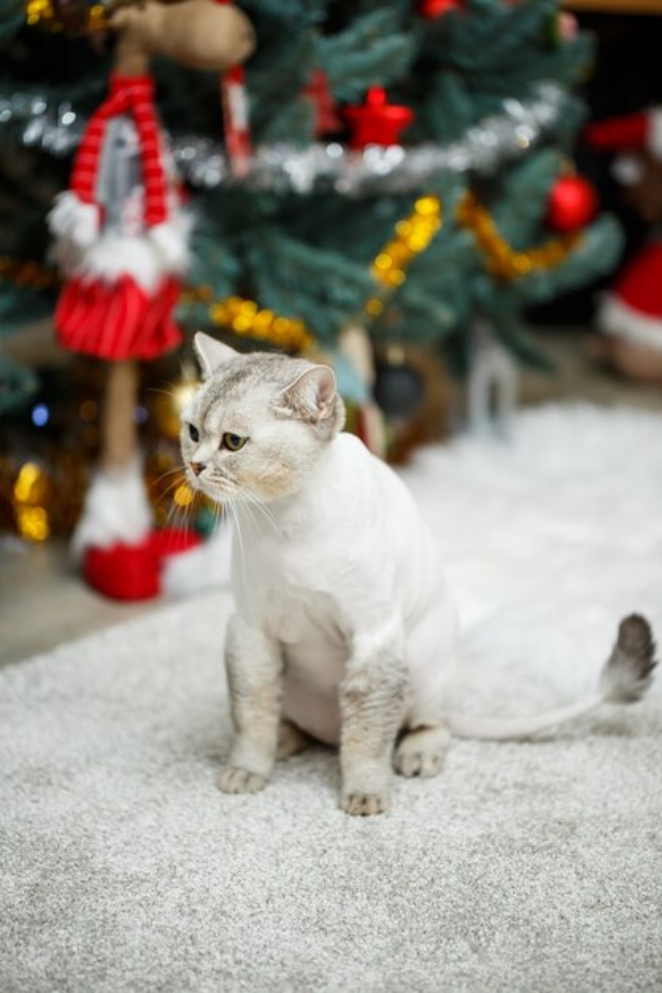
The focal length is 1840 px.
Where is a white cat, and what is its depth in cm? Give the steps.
Pixel: (338, 586)
Endpoints: (196, 338), (438, 771)
Size in the image = √((438 − 196)² + (771 − 338)²) = 496 px
Real size ≈ 34.3 cm
Distance from the camera = focal length × real size / size in the image = 1840 × 34.3 / 496 = 127.2 cm
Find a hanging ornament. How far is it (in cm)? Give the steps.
Pixel: (397, 384)
Endpoints: (391, 346), (404, 417)
Size in the image = √((404 − 391)² + (417 − 346)²) = 72 px
Real size ≈ 7.3 cm
Distance from the camera = focal length × real size / size in the image = 1840 × 7.3 / 72 = 186.6 cm
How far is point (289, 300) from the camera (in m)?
1.633
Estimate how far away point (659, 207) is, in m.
2.346
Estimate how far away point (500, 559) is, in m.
1.694
